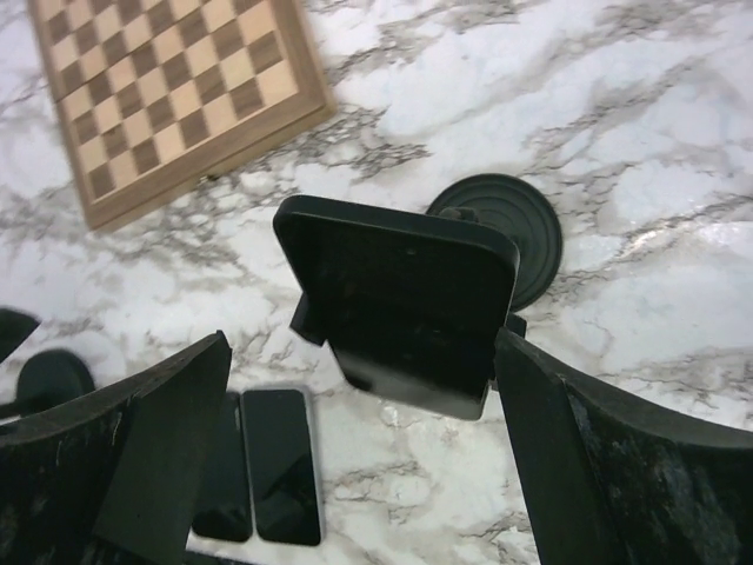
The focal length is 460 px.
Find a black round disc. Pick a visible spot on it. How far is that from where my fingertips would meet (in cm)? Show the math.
Where the fingertips would meet: pixel (360, 346), depth ≈ 14.9 cm
Black round disc: pixel (508, 205), depth ≈ 35.4 cm
Forward = object depth − fingertip depth = 35.4 − 14.9 = 20.5 cm
Right of the fingertips ≈ 10.5 cm
Down from the fingertips ≈ -8.1 cm
Total distance = √(forward² + right² + down²) = √(20.5² + 10.5² + (-8.1)²) = 24.4 cm
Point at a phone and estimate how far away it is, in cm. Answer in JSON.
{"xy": [278, 426], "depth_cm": 41.9}
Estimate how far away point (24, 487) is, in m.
0.064
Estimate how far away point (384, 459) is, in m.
0.398
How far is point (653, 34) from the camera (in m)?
0.330
